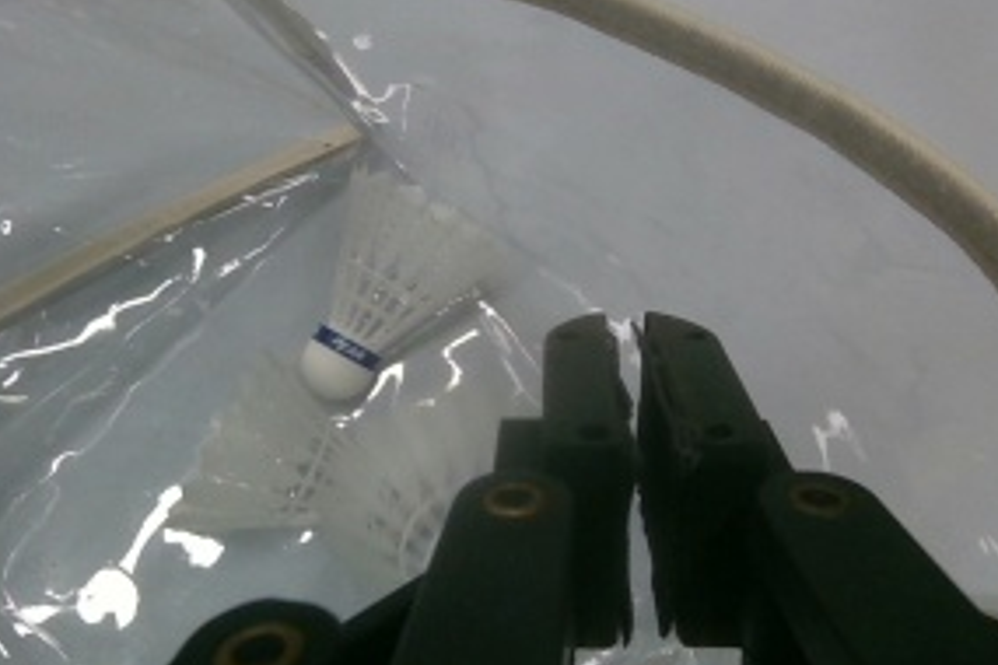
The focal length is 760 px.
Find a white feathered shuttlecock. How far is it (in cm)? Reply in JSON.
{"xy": [393, 481], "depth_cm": 28.2}
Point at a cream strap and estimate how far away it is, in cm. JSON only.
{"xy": [779, 82], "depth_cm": 11.0}
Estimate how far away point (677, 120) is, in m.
0.363
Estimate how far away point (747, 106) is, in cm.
37.6
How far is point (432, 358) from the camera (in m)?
0.298
